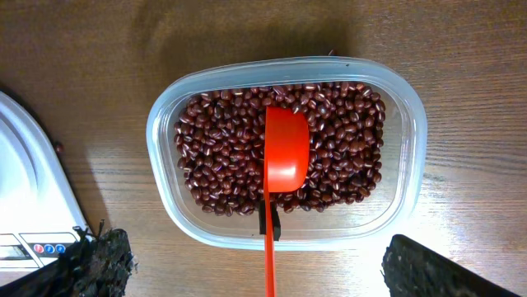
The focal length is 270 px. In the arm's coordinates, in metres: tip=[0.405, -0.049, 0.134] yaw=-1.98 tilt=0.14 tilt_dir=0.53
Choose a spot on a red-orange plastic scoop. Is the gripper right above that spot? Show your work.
Red-orange plastic scoop: at (286, 159)
Where the gripper would land: (275, 163)
Error right in the image ≈ 0.007 m
Error up in the image ≈ 0.002 m
Image right, in the arm's axes = (cos(yaw), sin(yaw)) = (cos(-1.98), sin(-1.98)) = (-0.398, -0.917)
Image up, in the arm's axes = (-sin(yaw), cos(yaw)) = (0.917, -0.398)
Move = error right · image right + error up · image up = 0.007 · (-0.398, -0.917) + 0.002 · (0.917, -0.398) = (-0.001, -0.007) m
New position = tip + move = (0.405, -0.049) + (-0.001, -0.007) = (0.404, -0.056) m
Length of the move = √((-0.001)² + (-0.007)²) = 0.007 m
Lined up (within 0.02 m)? 0.007 < 0.02, so yes
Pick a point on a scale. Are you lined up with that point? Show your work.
Scale: at (41, 214)
Where the gripper would land: (275, 163)
Error right in the image ≈ -0.236 m
Error up in the image ≈ -0.091 m
Image right, in the arm's axes = (cos(yaw), sin(yaw)) = (cos(-1.98), sin(-1.98)) = (-0.398, -0.917)
Image up, in the arm's axes = (-sin(yaw), cos(yaw)) = (0.917, -0.398)
Move = error right · image right + error up · image up = -0.236 · (-0.398, -0.917) + (-0.091) · (0.917, -0.398) = (0.010, 0.253) m
New position = tip + move = (0.405, -0.049) + (0.010, 0.253) = (0.415, 0.204) m
Length of the move = √(0.010² + 0.253²) = 0.253 m
Lined up (within 0.02 m)? 0.253 ≥ 0.02, so no
